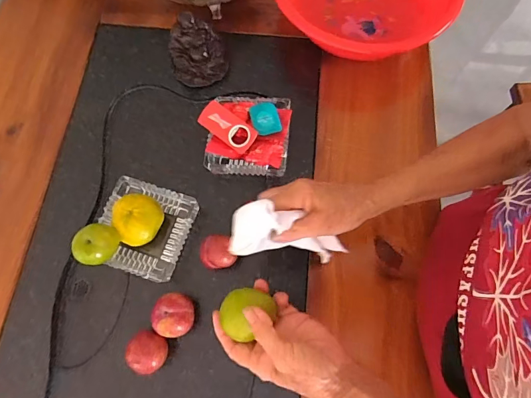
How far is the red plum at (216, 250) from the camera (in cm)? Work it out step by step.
Edges: (199, 256), (236, 257)
Real size ≈ 5.0 cm
Size in the image = √((236 - 199)² + (257 - 256)²) = 37 px
Focal length ≈ 390 px
Depth = focal length · real size / size in the image = 390 · 5.0 / 37 = 52.7 cm
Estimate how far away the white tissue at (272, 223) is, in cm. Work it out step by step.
Edges: (229, 242), (347, 251)
Real size ≈ 11.8 cm
Size in the image = √((347 - 229)² + (251 - 242)²) = 118 px
Depth = focal length · real size / size in the image = 390 · 11.8 / 118 = 39.0 cm
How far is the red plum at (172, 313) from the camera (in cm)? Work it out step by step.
Edges: (172, 292), (172, 339)
Real size ≈ 6.1 cm
Size in the image = 339 - 292 = 47 px
Depth = focal length · real size / size in the image = 390 · 6.1 / 47 = 50.6 cm
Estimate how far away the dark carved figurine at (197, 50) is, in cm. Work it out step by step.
Edges: (191, 12), (191, 89)
Real size ≈ 12.0 cm
Size in the image = 89 - 12 = 77 px
Depth = focal length · real size / size in the image = 390 · 12.0 / 77 = 60.8 cm
